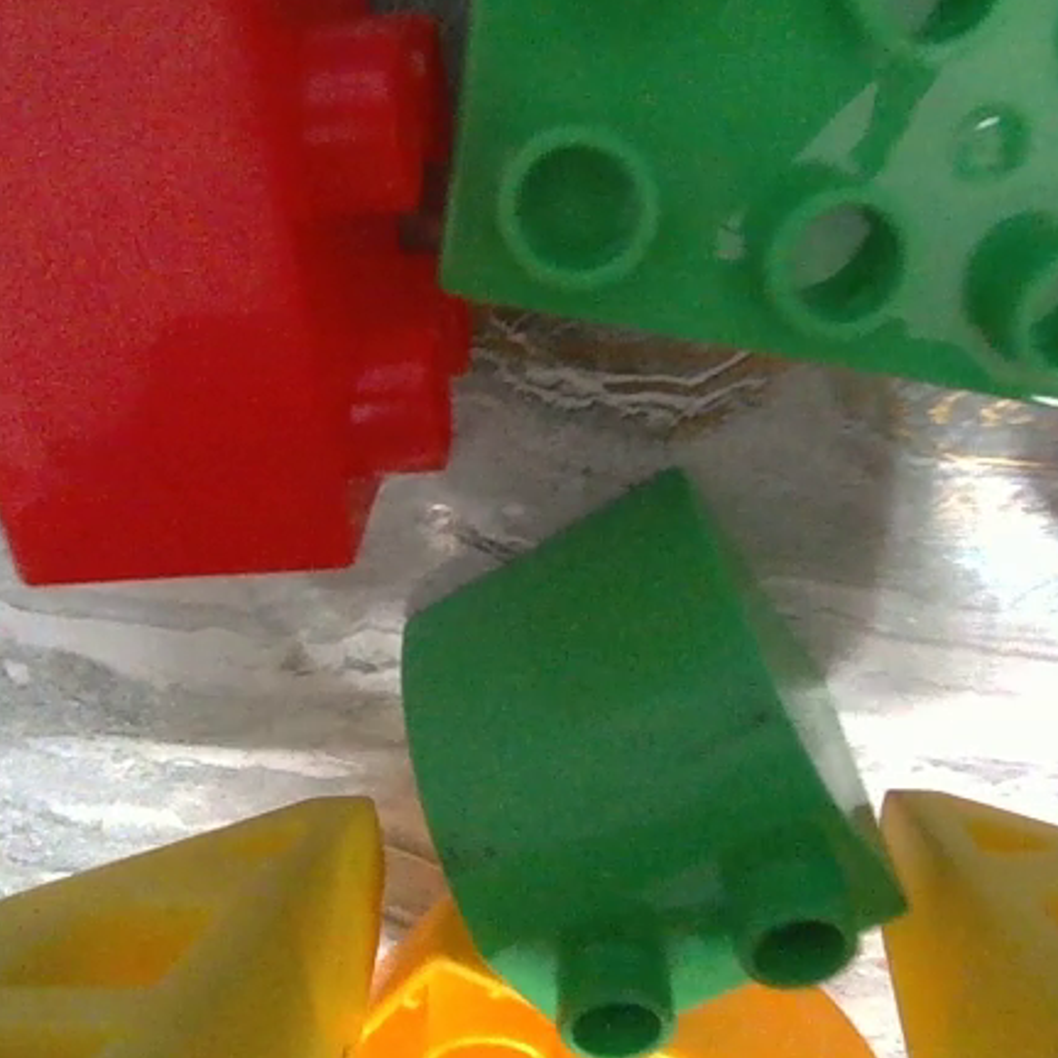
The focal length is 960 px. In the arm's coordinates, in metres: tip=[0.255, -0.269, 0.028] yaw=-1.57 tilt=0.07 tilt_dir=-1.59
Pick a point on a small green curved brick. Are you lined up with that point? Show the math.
Small green curved brick: at (645, 802)
Going straight down, the gripper lands at: (625, 847)
Offset right in the image ≈ 0.001 m
Offset up in the image ≈ 0.018 m
Image right, in the arm's axes = (cos(yaw), sin(yaw)) = (cos(-1.57), sin(-1.57)) = (0.001, -1.000)
Image up, in the arm's axes = (-sin(yaw), cos(yaw)) = (1.000, 0.001)
Move = offset right × image right + offset up × image up = 0.001 × (0.001, -1.000) + 0.018 × (1.000, 0.001) = (0.018, -0.001) m
Goal = tip + move = (0.255, -0.269) + (0.018, -0.001) = (0.273, -0.270) m
Length of the move = √(0.018² + (-0.001)²) = 0.018 m
Lined up (within 0.02 m)? 0.018 < 0.02, so yes
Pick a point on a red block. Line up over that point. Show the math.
Red block: at (145, 177)
Going straight down, the gripper lands at: (625, 847)
Offset right in the image ≈ -0.024 m
Offset up in the image ≈ 0.066 m
Image right, in the arm's axes = (cos(yaw), sin(yaw)) = (cos(-1.57), sin(-1.57)) = (0.001, -1.000)
Image up, in the arm's axes = (-sin(yaw), cos(yaw)) = (1.000, 0.001)
Move = offset right × image right + offset up × image up = -0.024 × (0.001, -1.000) + 0.066 × (1.000, 0.001) = (0.066, 0.024) m
Goal = tip + move = (0.255, -0.269) + (0.066, 0.024) = (0.321, -0.245) m
Length of the move = √(0.066² + 0.024²) = 0.070 m
Already lined up (within 0.02 m)? 0.070 ≥ 0.02, so no
